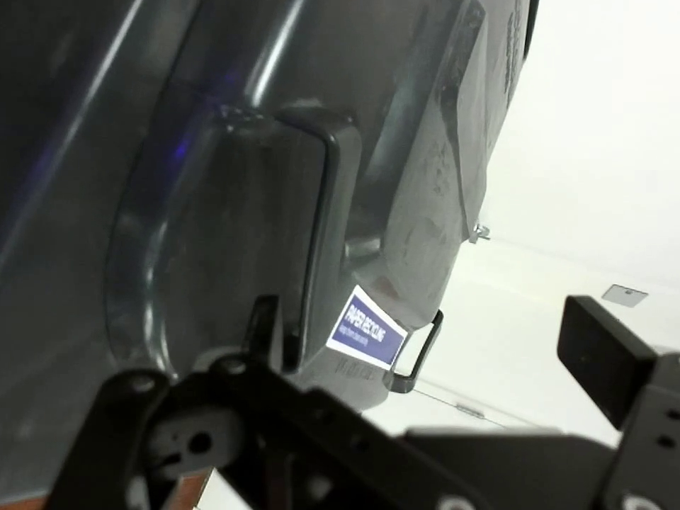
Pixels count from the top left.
Operator: Of the point located at <335, 206> and the linkage located at <331, 439>, which has the smaller depth?
Robot: That would be the linkage.
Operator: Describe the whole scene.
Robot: A large, dark, shiny plastic bin fills much of the view, tilted on its side by the camera angle, with a blue and white paper recycling label on it. Parts of a black gripper reach in along the bottom and right. Behind the bin are plain, pale surfaces that look like a wall and ceiling.
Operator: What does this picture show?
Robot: A black gripper is in front of a large dark plastic bin that has a paper recycling label on it.
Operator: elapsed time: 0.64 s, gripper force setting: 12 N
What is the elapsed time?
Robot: 0.64 s
Operator: Estimate the real-world distance between the spot at <428, 103> and the point located at <335, 206>.
Robot: That's roughly 9.0 centimeters.
